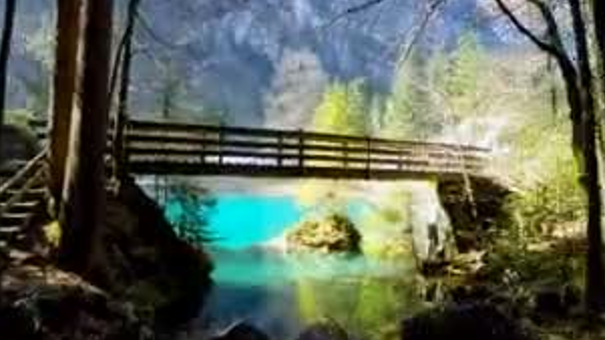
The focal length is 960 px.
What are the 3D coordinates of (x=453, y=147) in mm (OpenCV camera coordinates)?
(3958, -579, 25294)

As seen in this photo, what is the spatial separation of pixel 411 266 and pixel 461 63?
25.9m

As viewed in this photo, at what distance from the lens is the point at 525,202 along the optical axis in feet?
54.8

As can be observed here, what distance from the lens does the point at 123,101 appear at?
51.1 feet

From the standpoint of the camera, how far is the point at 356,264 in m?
25.0

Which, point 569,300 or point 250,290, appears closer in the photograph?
point 569,300

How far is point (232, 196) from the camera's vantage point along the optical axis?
72.0 meters

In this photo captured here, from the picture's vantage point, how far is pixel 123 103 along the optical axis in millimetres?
15565

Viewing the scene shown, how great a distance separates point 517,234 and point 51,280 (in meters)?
8.17

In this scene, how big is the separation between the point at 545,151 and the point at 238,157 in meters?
5.87

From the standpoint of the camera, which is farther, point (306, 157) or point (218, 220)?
point (218, 220)

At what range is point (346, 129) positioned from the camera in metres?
51.0

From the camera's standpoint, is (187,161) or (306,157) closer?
(187,161)

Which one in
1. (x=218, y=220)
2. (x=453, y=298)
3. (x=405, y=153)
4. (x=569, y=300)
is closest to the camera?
(x=569, y=300)

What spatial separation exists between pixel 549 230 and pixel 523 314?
4.54m

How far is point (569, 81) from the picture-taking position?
1127 centimetres

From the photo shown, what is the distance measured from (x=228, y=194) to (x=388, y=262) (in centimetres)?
4762

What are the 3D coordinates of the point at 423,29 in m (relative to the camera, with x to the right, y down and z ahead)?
(1.37, -1.60, 10.94)

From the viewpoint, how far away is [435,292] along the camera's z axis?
16.2 m

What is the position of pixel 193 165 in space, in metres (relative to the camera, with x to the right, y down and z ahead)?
(-1.89, -0.07, 16.67)

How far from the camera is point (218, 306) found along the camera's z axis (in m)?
16.2

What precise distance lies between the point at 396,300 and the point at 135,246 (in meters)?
4.88

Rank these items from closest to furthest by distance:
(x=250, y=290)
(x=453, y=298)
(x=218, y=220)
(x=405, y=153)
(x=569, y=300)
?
1. (x=569, y=300)
2. (x=453, y=298)
3. (x=250, y=290)
4. (x=405, y=153)
5. (x=218, y=220)
